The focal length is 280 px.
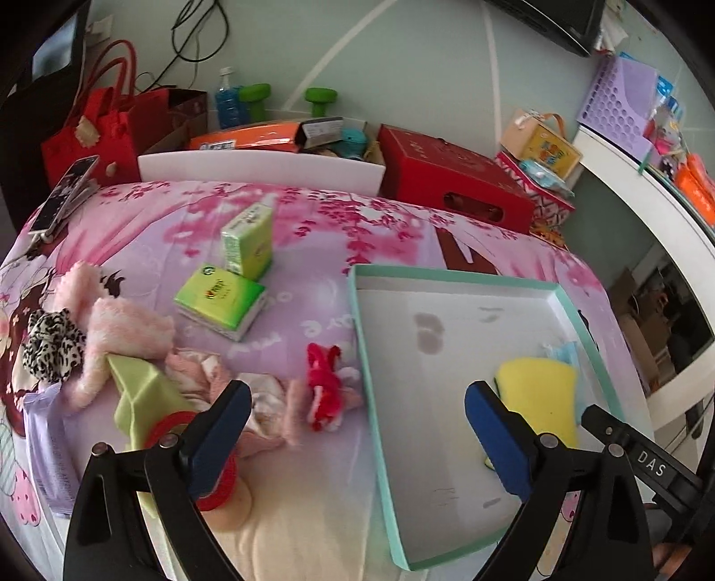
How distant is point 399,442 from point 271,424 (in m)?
0.088

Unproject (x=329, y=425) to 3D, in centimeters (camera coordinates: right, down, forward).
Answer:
(-1.7, 7.3, 15.8)

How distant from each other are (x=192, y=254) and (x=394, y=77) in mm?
603

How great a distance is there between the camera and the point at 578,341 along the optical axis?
26.7 cm

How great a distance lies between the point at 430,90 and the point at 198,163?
0.553 metres

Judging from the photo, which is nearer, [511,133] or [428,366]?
[428,366]

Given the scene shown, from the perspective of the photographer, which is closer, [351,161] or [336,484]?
[336,484]

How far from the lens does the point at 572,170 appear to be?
1.764 ft

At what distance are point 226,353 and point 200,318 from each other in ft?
0.114

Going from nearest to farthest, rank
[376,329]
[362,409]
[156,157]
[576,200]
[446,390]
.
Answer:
1. [362,409]
2. [446,390]
3. [376,329]
4. [156,157]
5. [576,200]

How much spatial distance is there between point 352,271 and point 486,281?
6.01 inches

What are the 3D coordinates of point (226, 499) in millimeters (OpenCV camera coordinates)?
(-70, 104, 109)

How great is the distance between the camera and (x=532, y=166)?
0.505 meters

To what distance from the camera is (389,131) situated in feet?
1.685

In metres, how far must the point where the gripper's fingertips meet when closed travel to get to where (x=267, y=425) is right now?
0.063

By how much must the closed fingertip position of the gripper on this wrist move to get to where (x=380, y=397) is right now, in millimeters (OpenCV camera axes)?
(18, 31, 62)

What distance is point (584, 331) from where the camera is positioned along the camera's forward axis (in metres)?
0.261

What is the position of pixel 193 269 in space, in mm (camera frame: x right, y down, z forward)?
(-154, -36, 225)

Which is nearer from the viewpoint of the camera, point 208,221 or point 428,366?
point 428,366

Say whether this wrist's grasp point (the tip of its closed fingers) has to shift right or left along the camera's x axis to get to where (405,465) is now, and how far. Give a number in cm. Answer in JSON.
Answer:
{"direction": "right", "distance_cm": 3.4}

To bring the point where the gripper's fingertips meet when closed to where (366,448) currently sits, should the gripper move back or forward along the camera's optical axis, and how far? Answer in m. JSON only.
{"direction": "forward", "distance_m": 0.037}

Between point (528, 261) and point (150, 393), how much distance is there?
477 millimetres

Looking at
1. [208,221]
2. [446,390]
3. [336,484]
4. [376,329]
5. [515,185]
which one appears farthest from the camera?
[515,185]

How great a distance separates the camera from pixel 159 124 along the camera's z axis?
0.318 metres

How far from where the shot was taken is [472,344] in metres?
0.241

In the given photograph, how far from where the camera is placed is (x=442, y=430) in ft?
0.607

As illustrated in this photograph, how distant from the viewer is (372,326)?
231 mm
